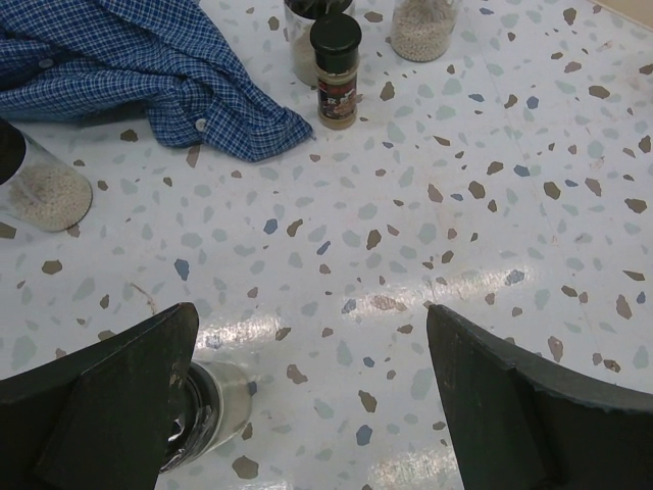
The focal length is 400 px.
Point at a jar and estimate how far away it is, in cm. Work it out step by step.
Position in the image: (422, 22)
Opposite edges: (391, 31), (452, 31)
Apparent size = 452 - 391 = 61 px
True size ≈ 6.2 cm
Depth = focal length · true size / apparent size = 400 · 6.2 / 61 = 40.7 cm
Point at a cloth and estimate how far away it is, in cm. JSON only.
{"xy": [80, 58], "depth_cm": 38.1}
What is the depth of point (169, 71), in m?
0.36
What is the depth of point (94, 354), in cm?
9.3
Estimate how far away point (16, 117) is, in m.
0.39
